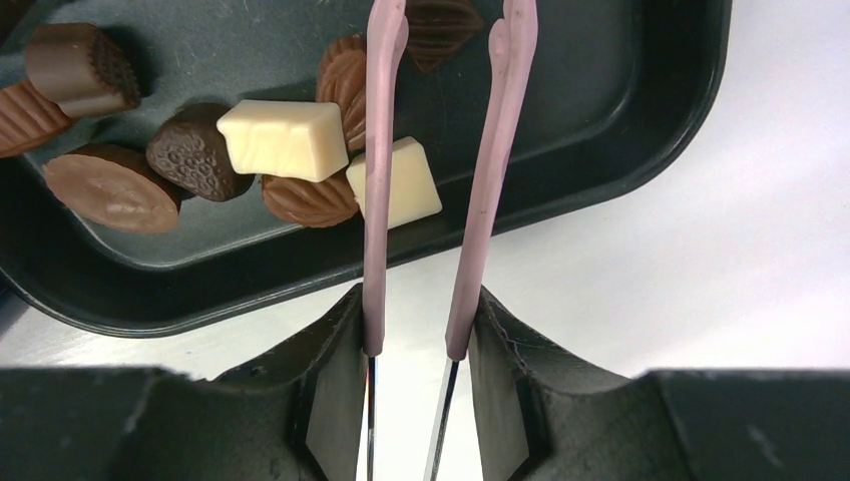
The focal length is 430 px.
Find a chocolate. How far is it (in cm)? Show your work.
Position in the image: (101, 179)
Edges: (101, 224), (126, 150)
Size in pixels = sqrt((126 - 101)^2 + (224 - 150)^2) = 78 px
Physical size ≈ 2.6 cm
Distance from the camera = focal length * physical size / size in pixels = 430 * 2.6 / 78 = 14.3 cm
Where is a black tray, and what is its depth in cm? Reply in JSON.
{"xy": [629, 57], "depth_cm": 15.3}
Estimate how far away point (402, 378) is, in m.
0.22
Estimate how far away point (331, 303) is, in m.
0.19
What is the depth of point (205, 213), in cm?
16.2
